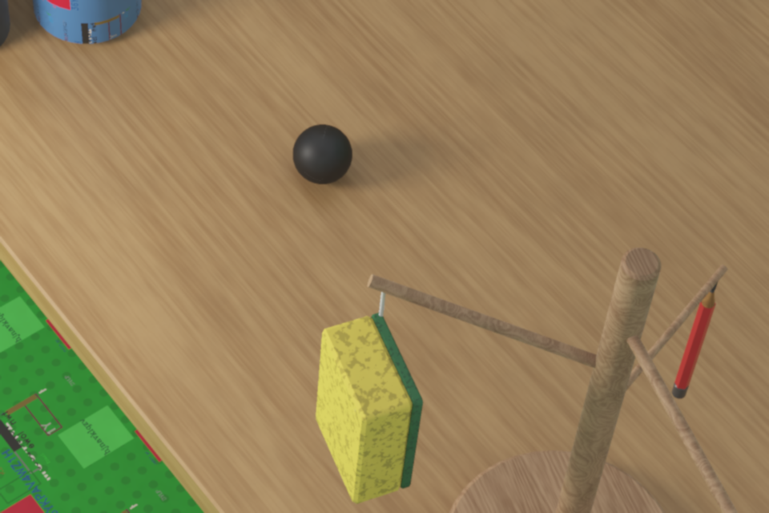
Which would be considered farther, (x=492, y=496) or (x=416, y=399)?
(x=492, y=496)

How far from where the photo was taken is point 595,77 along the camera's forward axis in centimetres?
164.7

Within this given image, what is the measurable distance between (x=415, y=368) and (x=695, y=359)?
0.683 ft

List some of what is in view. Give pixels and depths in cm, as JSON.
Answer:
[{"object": "sponge", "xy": [368, 407], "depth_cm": 117.6}, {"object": "ball", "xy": [322, 154], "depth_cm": 154.0}]

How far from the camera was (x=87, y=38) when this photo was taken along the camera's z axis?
5.321ft

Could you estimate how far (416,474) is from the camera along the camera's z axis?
1440mm

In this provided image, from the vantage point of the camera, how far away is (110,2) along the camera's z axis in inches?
62.96

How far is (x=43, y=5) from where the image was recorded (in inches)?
63.36

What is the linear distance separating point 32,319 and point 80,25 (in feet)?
3.29

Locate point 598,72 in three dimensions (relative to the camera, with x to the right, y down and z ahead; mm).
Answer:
(161, -138, 1649)

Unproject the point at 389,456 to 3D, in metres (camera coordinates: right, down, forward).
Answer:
(0.003, 0.111, 1.217)

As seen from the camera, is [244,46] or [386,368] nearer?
[386,368]

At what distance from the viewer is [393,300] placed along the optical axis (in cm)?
151.9

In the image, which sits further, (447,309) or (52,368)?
(52,368)

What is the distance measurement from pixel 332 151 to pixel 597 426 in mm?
373

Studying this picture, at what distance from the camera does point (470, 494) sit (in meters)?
1.42

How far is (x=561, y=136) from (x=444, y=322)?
19.0 centimetres

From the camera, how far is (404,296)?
1.19 metres
